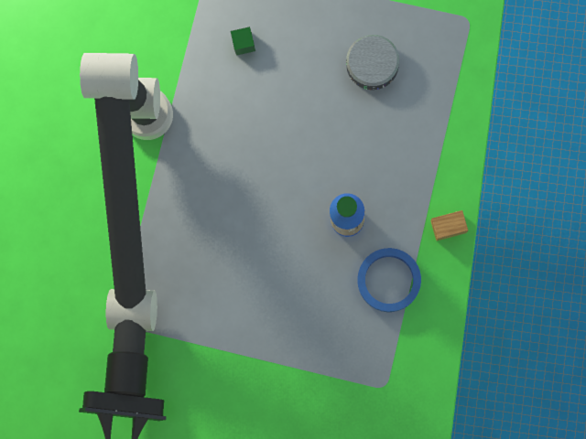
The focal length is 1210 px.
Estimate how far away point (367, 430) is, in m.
1.890
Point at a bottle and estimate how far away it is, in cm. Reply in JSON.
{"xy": [347, 214], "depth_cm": 178.2}
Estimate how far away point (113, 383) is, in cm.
181.8
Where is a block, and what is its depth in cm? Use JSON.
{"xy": [449, 225], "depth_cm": 189.5}
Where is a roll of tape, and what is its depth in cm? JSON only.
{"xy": [404, 259], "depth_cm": 189.9}
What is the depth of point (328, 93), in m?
1.966
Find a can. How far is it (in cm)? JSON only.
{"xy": [373, 62], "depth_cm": 193.3}
